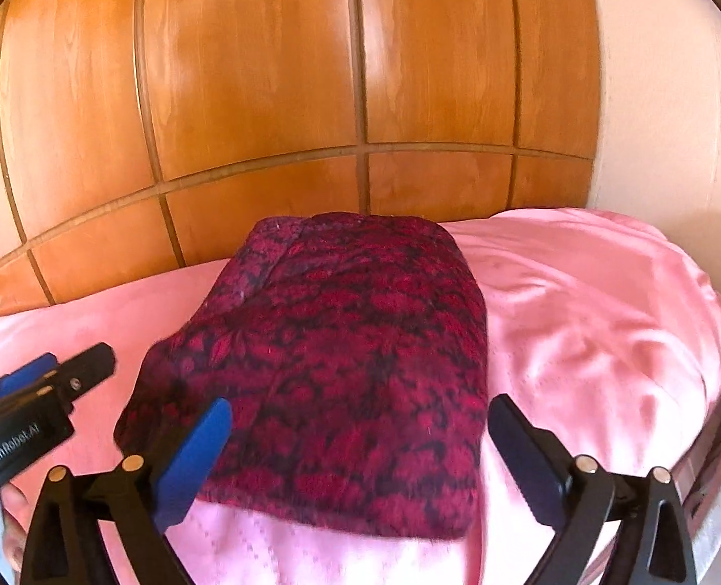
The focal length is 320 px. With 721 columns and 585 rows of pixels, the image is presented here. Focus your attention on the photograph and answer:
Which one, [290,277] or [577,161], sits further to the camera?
[577,161]

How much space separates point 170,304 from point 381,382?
15.01 inches

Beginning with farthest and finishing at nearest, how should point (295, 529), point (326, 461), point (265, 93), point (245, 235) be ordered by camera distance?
1. point (245, 235)
2. point (265, 93)
3. point (295, 529)
4. point (326, 461)

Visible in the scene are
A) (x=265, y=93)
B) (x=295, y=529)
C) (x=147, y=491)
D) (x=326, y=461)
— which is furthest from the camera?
(x=265, y=93)

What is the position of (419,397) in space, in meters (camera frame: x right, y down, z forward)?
(0.030, 0.053, 0.152)

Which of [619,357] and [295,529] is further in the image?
[619,357]

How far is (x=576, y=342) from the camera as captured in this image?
0.987ft

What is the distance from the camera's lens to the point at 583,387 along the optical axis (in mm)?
250

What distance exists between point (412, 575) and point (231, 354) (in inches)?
7.29

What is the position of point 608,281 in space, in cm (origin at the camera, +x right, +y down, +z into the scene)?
(41.5, -2.6, 40.7)

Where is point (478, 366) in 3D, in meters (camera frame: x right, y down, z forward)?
(0.075, 0.046, 0.187)

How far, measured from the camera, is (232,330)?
169mm

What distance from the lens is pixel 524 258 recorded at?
46.6cm

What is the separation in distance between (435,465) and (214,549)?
175 millimetres

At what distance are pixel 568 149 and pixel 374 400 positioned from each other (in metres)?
0.881

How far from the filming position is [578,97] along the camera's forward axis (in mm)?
559

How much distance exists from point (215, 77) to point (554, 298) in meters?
0.622

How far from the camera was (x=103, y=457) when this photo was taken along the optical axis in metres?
0.197

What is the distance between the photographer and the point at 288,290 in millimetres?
204

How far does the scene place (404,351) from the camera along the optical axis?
0.168m

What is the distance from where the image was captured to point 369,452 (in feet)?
0.438

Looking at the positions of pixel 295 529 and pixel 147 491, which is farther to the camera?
pixel 295 529

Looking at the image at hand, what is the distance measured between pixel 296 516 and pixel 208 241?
0.548 m
